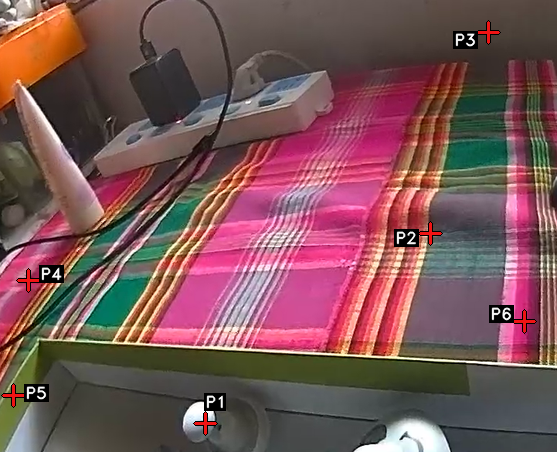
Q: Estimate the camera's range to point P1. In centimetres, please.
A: about 13.4 centimetres
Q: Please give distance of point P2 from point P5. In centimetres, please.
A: about 21.3 centimetres
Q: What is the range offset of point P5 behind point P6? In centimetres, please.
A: about 4.1 centimetres
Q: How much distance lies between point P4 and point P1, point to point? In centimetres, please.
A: about 31.4 centimetres
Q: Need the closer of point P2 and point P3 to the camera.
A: point P2
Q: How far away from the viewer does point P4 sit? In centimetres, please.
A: about 37.7 centimetres
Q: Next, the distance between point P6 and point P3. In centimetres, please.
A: about 35.9 centimetres
